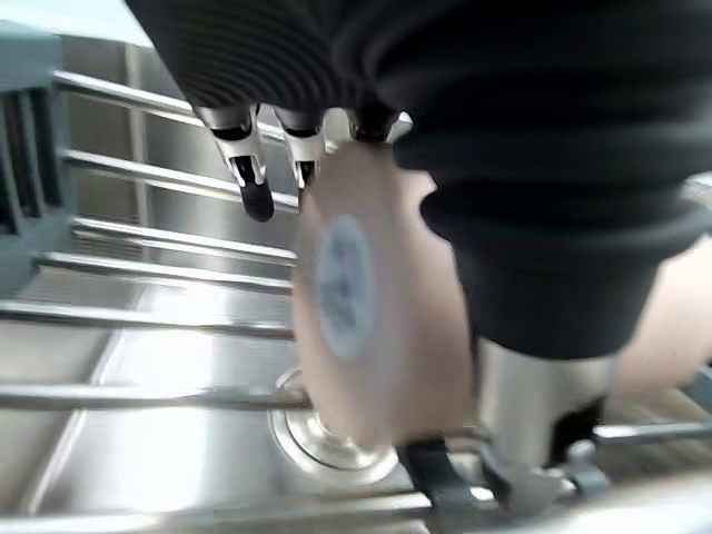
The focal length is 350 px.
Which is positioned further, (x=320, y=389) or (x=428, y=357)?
(x=320, y=389)

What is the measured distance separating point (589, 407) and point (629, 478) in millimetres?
145

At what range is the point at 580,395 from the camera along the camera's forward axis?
62 mm

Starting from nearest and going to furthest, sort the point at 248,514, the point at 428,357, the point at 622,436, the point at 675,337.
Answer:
the point at 428,357 → the point at 675,337 → the point at 248,514 → the point at 622,436

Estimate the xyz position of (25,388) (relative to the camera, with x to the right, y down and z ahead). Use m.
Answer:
(-0.159, 0.049, 0.162)

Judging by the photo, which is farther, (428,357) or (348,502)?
(348,502)

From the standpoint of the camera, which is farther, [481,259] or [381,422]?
[381,422]

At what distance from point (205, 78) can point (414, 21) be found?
2.25 inches

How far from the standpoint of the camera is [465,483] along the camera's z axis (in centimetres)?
11.3

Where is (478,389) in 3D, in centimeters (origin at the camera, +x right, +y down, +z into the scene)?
(2.6, 2.3, 7.6)

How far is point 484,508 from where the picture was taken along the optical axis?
102mm

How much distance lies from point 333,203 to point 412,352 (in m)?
0.059

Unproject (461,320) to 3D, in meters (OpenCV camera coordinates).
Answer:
(0.025, 0.008, 0.084)

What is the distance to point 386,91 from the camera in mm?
60

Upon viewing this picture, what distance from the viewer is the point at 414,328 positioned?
0.085 m

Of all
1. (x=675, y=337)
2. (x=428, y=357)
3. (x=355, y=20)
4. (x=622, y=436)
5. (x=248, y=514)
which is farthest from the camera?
(x=622, y=436)

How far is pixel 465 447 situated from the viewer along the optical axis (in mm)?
115

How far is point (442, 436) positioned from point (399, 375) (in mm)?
29

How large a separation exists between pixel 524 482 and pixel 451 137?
0.072m

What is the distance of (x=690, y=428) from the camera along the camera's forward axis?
0.576 feet

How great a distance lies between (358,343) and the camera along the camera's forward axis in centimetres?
11.0

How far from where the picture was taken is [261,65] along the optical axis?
75 mm
